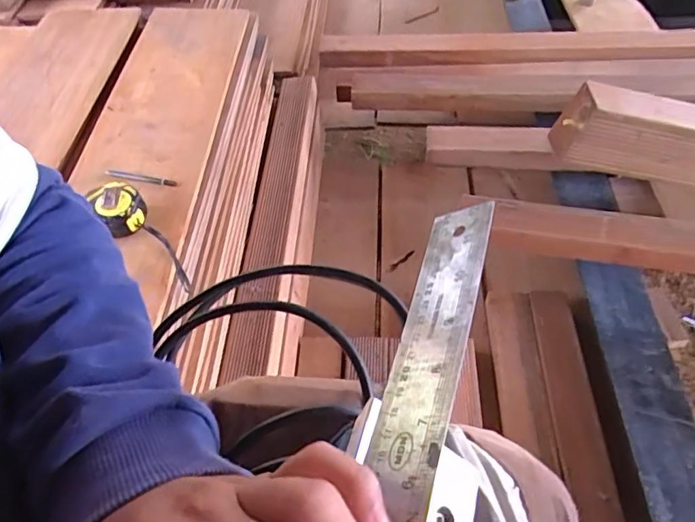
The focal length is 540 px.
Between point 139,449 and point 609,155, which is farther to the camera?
point 609,155

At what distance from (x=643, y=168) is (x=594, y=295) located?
0.369 m

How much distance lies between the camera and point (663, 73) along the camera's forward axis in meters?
1.156

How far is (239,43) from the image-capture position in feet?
3.366

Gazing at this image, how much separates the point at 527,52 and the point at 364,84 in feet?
1.356

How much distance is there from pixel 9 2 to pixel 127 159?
2.809 ft

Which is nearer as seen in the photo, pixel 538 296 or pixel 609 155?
pixel 609 155

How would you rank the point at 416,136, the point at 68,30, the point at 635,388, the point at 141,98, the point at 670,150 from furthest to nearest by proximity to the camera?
the point at 416,136 → the point at 68,30 → the point at 141,98 → the point at 635,388 → the point at 670,150

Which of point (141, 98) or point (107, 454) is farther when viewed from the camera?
point (141, 98)

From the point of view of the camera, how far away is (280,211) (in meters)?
1.094

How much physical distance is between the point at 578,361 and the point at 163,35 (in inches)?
37.46

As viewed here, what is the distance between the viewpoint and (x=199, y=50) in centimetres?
98.2

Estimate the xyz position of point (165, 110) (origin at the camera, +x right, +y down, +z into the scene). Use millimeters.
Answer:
(-295, -243, 877)

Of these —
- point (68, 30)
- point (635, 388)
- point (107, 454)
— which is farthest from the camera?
point (68, 30)

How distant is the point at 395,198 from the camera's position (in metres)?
1.161

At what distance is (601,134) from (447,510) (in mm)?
403

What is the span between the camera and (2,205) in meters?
0.308

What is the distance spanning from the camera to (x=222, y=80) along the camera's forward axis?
3.006 ft

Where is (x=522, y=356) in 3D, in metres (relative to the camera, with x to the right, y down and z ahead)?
(0.283, 0.154, 0.876)

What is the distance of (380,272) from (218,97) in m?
0.441

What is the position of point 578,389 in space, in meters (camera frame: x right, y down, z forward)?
(0.346, 0.192, 0.810)

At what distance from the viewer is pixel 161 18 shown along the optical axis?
110.4 centimetres

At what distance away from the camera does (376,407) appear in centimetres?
25.4
